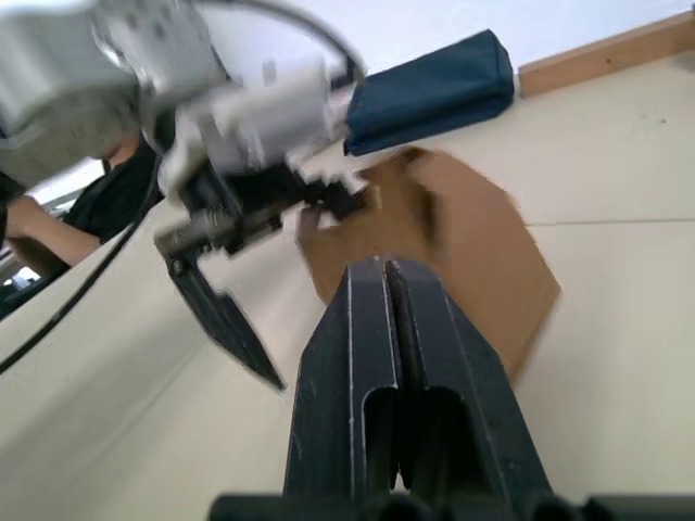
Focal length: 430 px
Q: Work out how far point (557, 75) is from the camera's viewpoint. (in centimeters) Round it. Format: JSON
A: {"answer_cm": 52}
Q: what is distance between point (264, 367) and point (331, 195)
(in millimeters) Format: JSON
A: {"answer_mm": 88}
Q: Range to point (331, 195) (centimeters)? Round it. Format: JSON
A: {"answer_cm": 21}
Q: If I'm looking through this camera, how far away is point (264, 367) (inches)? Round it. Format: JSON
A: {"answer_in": 8}
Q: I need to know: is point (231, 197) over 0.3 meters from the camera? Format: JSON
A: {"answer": false}
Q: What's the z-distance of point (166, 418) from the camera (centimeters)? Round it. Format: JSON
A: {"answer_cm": 32}
